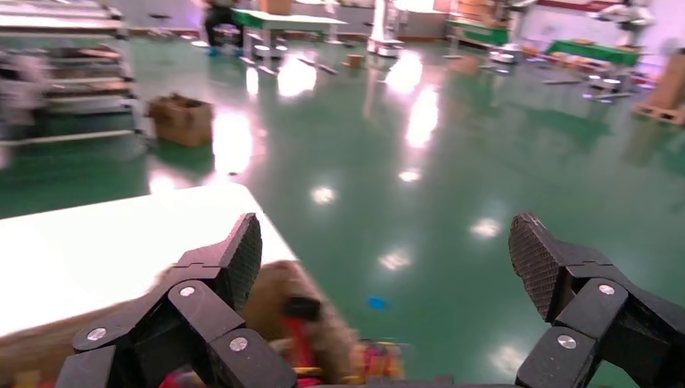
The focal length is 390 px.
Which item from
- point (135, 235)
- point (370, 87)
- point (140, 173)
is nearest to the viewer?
point (135, 235)

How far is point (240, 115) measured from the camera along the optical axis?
352.4 cm

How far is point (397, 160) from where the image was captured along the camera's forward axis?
2990 mm

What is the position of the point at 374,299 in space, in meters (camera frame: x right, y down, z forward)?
(0.143, 0.472, 1.728)

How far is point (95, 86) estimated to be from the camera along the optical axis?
276.7 cm

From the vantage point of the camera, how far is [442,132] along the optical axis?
11.715 ft

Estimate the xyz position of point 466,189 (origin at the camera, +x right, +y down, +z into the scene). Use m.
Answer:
(0.860, -0.031, 2.672)

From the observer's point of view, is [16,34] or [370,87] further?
[370,87]

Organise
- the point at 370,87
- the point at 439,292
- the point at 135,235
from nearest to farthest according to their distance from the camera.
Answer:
1. the point at 135,235
2. the point at 439,292
3. the point at 370,87

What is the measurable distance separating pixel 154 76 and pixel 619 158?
15.378 feet

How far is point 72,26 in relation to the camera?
2.509 m

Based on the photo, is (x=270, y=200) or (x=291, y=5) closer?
(x=270, y=200)

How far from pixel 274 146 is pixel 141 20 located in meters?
3.980

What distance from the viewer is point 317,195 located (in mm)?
2446

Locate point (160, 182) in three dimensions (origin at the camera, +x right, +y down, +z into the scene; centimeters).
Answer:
(-112.1, -7.0, 243.8)

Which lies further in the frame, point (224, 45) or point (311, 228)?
point (224, 45)

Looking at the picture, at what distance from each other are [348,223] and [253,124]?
5.176 feet

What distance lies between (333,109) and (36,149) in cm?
235.3

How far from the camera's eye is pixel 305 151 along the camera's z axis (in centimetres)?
297.9

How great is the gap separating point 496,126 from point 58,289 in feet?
12.625

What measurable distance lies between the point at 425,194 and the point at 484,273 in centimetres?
75.9

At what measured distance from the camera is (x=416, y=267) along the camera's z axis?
1.943 metres

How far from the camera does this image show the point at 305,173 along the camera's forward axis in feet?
8.792
